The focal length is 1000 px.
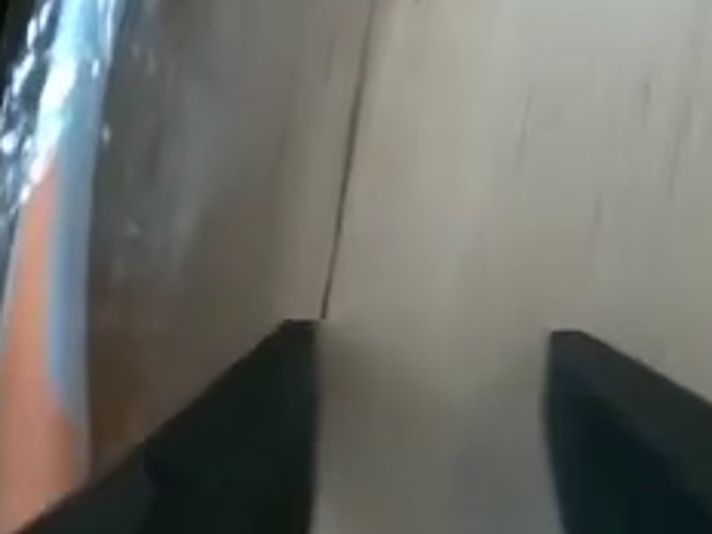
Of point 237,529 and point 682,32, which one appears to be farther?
point 682,32

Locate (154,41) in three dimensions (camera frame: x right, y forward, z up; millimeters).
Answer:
(-21, 101, 23)

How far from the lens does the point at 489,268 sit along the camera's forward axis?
103 mm

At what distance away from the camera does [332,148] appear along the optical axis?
0.339 ft

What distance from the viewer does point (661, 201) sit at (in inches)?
3.90

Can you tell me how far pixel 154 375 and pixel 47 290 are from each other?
0.016 m

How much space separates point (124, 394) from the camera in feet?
0.335

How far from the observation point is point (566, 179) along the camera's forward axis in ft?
0.331

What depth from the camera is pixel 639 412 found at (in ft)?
0.280

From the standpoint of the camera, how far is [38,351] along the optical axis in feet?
0.303

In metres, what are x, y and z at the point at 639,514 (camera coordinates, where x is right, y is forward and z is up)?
(0.023, 0.082, -0.020)

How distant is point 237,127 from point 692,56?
4.6cm

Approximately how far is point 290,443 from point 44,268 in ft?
0.095

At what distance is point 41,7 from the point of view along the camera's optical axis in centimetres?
9.6

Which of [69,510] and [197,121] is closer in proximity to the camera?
[69,510]

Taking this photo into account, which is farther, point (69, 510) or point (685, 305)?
point (685, 305)

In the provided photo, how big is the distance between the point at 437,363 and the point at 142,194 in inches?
1.37

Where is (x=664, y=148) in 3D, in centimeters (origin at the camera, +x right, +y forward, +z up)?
(3.1, 9.9, 1.2)

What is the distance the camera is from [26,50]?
0.316 ft

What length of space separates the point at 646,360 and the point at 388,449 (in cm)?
2.7

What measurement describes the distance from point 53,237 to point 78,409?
0.016m
